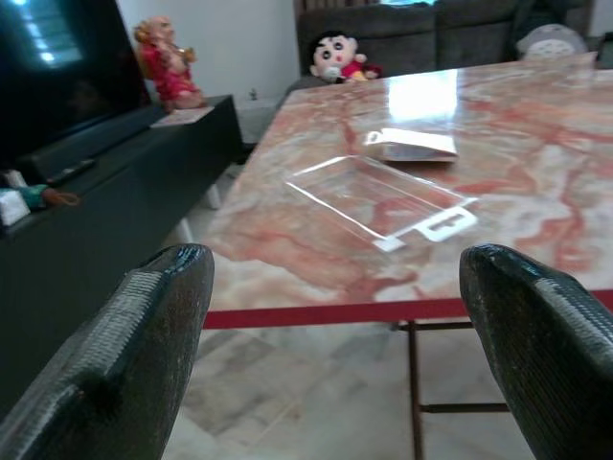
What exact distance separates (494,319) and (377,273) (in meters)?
0.22

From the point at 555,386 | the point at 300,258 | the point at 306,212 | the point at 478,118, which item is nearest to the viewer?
the point at 555,386

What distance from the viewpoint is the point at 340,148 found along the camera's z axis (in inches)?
22.80

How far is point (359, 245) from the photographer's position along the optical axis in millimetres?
340

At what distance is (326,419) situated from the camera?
0.95 m

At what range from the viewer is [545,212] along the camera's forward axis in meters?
0.35

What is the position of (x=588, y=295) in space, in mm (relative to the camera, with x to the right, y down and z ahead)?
(49, 12, 69)

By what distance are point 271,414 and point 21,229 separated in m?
0.73

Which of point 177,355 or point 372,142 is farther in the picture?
point 372,142

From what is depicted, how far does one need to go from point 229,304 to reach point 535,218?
27.2 centimetres

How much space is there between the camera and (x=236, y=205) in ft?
1.48

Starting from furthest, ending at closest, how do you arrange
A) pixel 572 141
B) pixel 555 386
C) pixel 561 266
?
pixel 572 141
pixel 561 266
pixel 555 386

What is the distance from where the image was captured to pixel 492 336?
87 millimetres

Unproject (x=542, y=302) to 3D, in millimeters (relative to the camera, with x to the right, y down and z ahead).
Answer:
(41, 13, 68)

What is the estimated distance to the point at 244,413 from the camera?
3.279 ft

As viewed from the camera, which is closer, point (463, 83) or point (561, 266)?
point (561, 266)

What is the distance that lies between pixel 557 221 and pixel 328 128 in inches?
16.96

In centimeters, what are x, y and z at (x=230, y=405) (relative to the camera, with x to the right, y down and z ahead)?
(-20.8, 46.9, 102.6)

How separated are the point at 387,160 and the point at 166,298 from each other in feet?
1.52

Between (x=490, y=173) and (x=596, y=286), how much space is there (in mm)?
199

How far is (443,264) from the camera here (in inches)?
11.89

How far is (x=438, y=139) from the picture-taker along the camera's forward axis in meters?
0.50

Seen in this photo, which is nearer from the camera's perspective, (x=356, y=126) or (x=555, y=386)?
(x=555, y=386)
